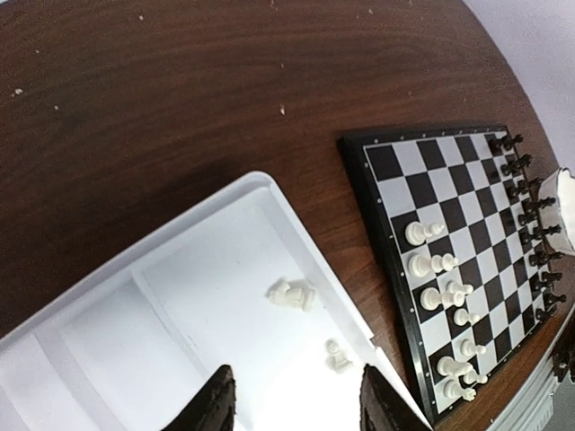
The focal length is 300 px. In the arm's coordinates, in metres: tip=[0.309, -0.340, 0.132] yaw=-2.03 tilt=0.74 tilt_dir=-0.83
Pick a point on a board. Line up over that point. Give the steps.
Board: at (440, 175)
Going straight down, the gripper lands at: (247, 339)
Offset right in the picture ≈ 0.178 m
Offset up in the picture ≈ 0.144 m
Picture right, in the arm's axes = (cos(yaw), sin(yaw)) = (cos(-2.03), sin(-2.03)) = (-0.443, -0.896)
Picture up, in the arm's axes = (-sin(yaw), cos(yaw)) = (0.896, -0.443)
Move = offset right * picture right + offset up * picture up = 0.178 * (-0.443, -0.896) + 0.144 * (0.896, -0.443) = (0.050, -0.223) m
New position = tip + move = (0.309, -0.340) + (0.050, -0.223) = (0.359, -0.563) m
Distance to move = sqrt(0.050^2 + (-0.223)^2) = 0.229 m
Already lined up (within 0.02 m)? 0.229 >= 0.02, so no
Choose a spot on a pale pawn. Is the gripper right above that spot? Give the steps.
Pale pawn: at (470, 349)
Going straight down, the gripper lands at: (247, 339)
Offset right in the picture ≈ 0.201 m
Offset up in the picture ≈ -0.025 m
Picture right, in the arm's axes = (cos(yaw), sin(yaw)) = (cos(-2.03), sin(-2.03)) = (-0.443, -0.896)
Picture up, in the arm's axes = (-sin(yaw), cos(yaw)) = (0.896, -0.443)
Move = offset right * picture right + offset up * picture up = 0.201 * (-0.443, -0.896) + (-0.025) * (0.896, -0.443) = (-0.111, -0.169) m
New position = tip + move = (0.309, -0.340) + (-0.111, -0.169) = (0.198, -0.509) m
Distance to move = sqrt((-0.111)^2 + (-0.169)^2) = 0.202 m
Lined up (within 0.02 m)? 0.202 >= 0.02, so no
